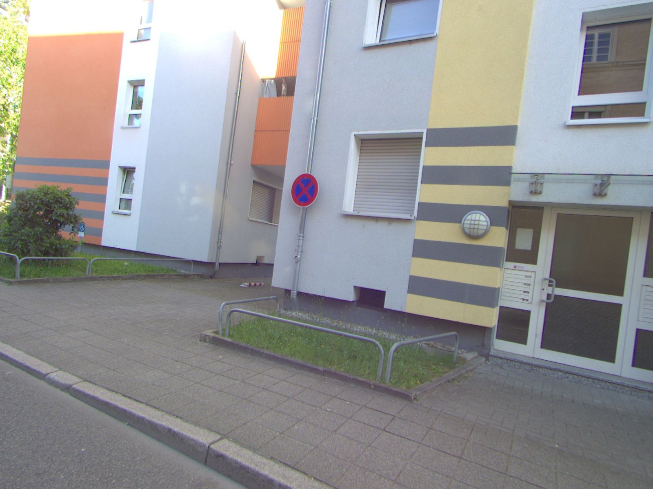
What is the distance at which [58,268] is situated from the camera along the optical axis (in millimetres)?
9139

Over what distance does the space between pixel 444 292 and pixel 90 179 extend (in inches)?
510

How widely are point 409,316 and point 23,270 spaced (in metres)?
7.98

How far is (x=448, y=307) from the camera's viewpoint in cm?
609

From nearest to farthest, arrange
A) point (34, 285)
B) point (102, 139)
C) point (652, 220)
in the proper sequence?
point (652, 220) < point (34, 285) < point (102, 139)

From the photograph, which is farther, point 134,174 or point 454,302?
point 134,174

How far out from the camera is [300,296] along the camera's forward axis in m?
7.41

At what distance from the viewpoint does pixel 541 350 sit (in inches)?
232

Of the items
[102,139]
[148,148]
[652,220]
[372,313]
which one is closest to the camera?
[652,220]

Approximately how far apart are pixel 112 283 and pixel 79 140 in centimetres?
772

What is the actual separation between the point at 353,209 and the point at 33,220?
7327mm

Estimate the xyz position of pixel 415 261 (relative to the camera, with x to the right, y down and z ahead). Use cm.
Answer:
(138, 26, 635)

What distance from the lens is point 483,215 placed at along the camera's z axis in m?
5.89

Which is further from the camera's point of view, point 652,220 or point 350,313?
point 350,313

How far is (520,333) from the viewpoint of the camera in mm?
6051

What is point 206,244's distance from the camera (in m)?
11.8

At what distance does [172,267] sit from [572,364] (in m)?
10.7

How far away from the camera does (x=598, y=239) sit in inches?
279

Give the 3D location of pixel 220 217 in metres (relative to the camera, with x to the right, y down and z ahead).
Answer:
(-3.20, -0.77, 11.99)

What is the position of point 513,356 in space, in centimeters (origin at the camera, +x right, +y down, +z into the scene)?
(271, 157, 595)

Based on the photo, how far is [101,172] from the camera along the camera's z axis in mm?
13603

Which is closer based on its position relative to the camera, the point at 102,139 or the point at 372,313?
the point at 372,313

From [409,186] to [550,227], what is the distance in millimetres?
2123
